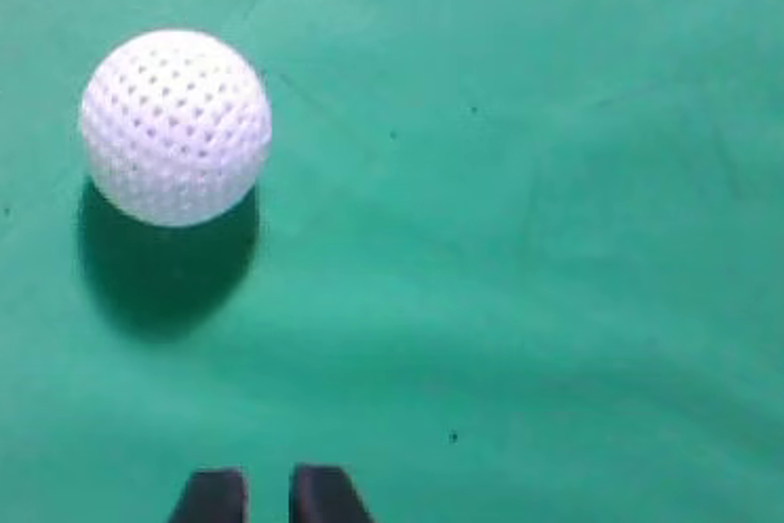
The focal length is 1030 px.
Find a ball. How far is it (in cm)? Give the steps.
Position in the image: (175, 127)
Edge pixels: (174, 30), (174, 226)
Apparent span = 226 - 30 = 196 px
True span ~ 3.8 cm
Distance from the camera = focal length * true span / apparent span = 1030 * 3.8 / 196 = 20.0 cm
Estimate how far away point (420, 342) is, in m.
0.24
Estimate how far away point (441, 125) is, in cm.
24.2
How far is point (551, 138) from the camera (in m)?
0.24
